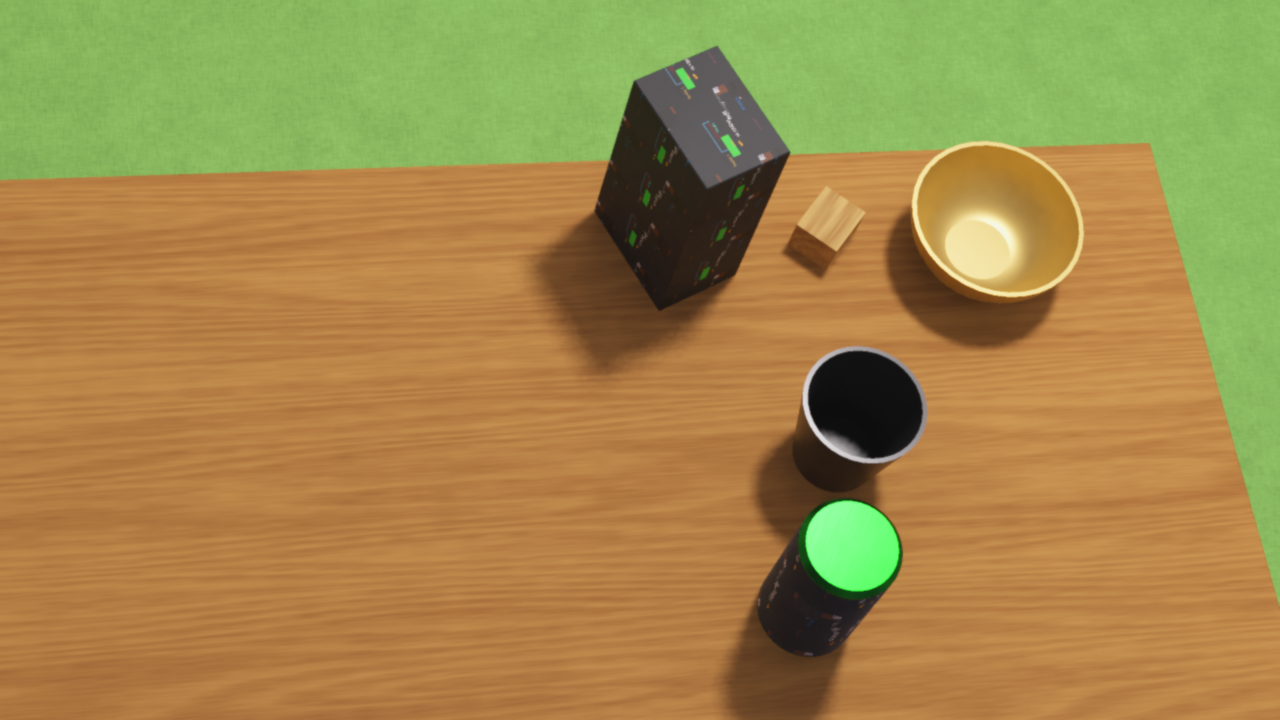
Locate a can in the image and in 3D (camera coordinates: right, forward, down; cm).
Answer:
(829, 577), at (11.4, 125.6, 13.1)

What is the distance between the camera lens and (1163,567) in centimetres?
143.6

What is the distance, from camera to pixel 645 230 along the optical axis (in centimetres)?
141.6

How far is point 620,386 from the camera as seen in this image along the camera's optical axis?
142.5 centimetres

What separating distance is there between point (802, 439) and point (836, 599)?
0.15m

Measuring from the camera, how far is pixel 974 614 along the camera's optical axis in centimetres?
139.6

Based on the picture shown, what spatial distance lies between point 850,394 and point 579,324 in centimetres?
19.3

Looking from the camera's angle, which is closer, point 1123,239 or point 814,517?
point 814,517

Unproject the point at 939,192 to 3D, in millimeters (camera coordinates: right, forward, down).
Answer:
(218, 1517, -122)

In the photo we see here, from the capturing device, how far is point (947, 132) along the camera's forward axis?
99.64 inches

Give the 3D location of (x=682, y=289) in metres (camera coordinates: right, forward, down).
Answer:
(0.029, 1.442, -0.049)

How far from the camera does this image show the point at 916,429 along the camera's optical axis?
4.474 feet

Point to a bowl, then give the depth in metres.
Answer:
(995, 222), 1.531 metres

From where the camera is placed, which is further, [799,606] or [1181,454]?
[1181,454]

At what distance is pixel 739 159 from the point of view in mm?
1320

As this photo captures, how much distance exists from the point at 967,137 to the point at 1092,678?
4.081ft

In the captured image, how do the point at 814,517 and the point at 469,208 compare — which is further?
the point at 469,208

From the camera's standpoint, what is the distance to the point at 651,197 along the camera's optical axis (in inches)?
54.52

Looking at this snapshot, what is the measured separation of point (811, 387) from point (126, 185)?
488mm
